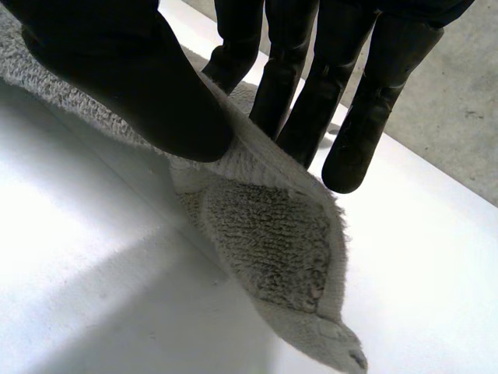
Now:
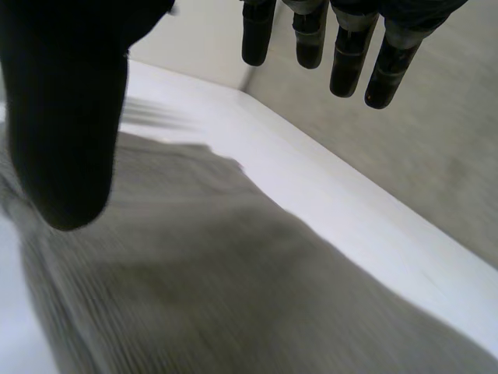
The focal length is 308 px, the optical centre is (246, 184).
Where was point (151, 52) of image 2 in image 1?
out of view
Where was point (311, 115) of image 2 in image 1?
out of view
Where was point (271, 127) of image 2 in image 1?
out of view
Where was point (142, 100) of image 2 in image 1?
out of view
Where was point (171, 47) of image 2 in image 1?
out of view
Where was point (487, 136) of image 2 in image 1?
out of view
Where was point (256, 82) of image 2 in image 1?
out of view
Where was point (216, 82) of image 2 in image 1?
out of view
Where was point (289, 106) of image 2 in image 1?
out of view
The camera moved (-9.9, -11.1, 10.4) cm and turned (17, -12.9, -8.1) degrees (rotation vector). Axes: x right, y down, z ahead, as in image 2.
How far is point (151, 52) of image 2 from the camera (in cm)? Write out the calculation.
Match in image 1: out of view, so can't triangulate
Depth ≈ 68.4 cm
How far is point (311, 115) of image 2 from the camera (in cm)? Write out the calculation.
Match in image 1: out of view, so can't triangulate
Depth ≈ 76.9 cm
